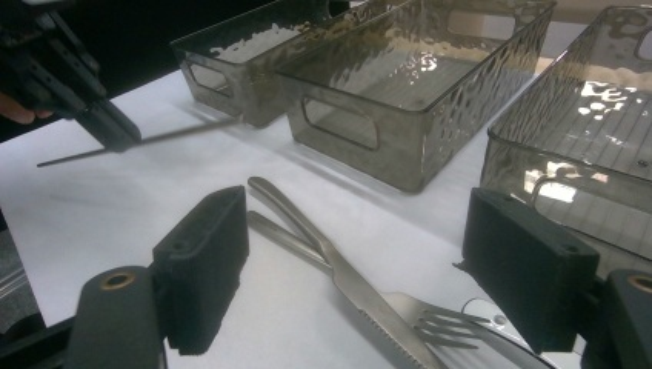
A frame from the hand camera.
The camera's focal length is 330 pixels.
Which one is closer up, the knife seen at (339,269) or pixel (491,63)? knife seen at (339,269)
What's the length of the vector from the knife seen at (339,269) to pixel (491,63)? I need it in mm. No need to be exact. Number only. 207
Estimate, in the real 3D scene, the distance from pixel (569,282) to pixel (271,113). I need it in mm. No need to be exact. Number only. 342
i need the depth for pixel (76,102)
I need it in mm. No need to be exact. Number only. 254
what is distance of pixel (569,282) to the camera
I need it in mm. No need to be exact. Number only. 68
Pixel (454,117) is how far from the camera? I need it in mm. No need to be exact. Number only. 258
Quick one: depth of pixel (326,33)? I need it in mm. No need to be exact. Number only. 389
